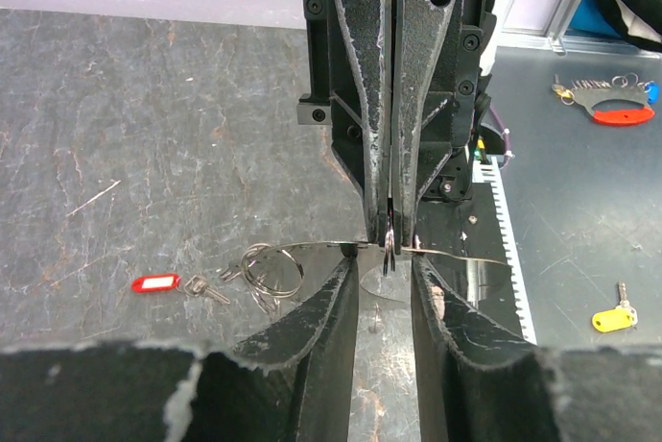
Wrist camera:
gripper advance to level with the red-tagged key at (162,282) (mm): 146
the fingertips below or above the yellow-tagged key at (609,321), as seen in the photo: above
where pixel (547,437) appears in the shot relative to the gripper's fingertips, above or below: below
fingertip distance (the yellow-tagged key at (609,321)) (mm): 430
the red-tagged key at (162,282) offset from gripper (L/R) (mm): left 242
